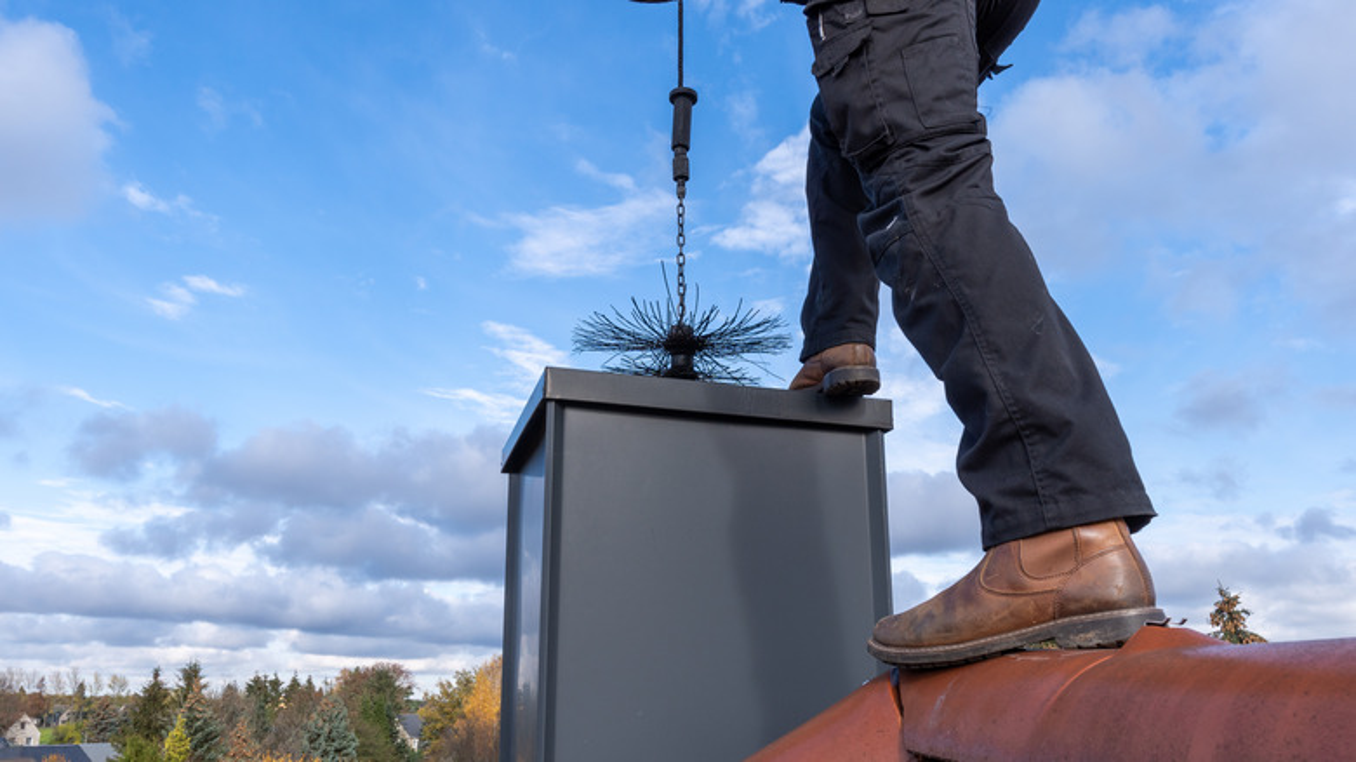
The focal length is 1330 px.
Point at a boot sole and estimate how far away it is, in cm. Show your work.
Position in the image: (1030, 635)
Endpoints: (880, 660), (1165, 618)
Size in the image = √((1165 − 880)² + (660 − 618)²) = 288 px
Actual size ≈ 27.6 cm
Depth = focal length × actual size / size in the image = 1330 × 27.6 / 288 = 127.5 cm
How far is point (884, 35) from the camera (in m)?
1.49
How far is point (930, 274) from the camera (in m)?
1.40
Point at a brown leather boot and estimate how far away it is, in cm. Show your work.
Position in the image: (1030, 602)
Endpoints: (866, 648), (1148, 571)
Size in the image = √((1148 − 866)² + (648 − 571)²) = 292 px
Actual size ≈ 28.4 cm
Depth = focal length × actual size / size in the image = 1330 × 28.4 / 292 = 129.4 cm
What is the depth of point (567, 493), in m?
1.89
